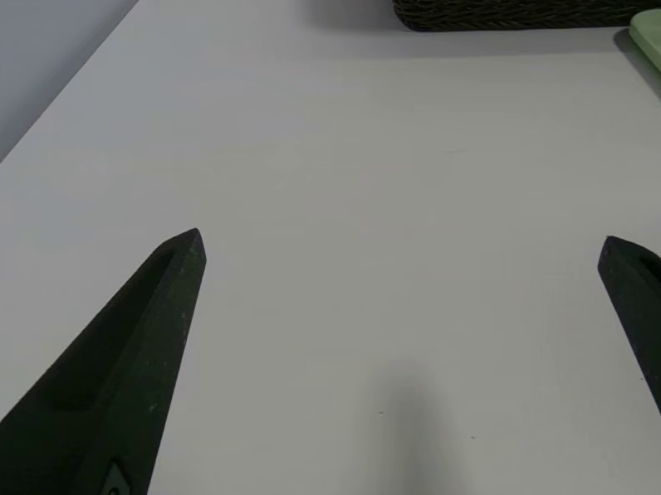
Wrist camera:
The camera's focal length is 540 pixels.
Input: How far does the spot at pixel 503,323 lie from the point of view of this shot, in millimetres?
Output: The estimated depth of the spot at pixel 503,323 from the camera is 222 millimetres.
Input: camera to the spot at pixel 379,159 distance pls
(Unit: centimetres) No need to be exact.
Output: The spot at pixel 379,159 lies at roughly 32 centimetres from the camera.
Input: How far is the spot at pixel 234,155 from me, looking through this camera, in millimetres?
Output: The spot at pixel 234,155 sits 329 millimetres from the camera.
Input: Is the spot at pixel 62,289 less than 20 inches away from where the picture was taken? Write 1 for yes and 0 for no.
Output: 1
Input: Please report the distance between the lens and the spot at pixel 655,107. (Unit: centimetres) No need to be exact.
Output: From the lens, the spot at pixel 655,107 is about 34 centimetres away.
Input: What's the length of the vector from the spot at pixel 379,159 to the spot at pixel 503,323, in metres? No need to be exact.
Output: The vector from the spot at pixel 379,159 to the spot at pixel 503,323 has a length of 0.13 metres.
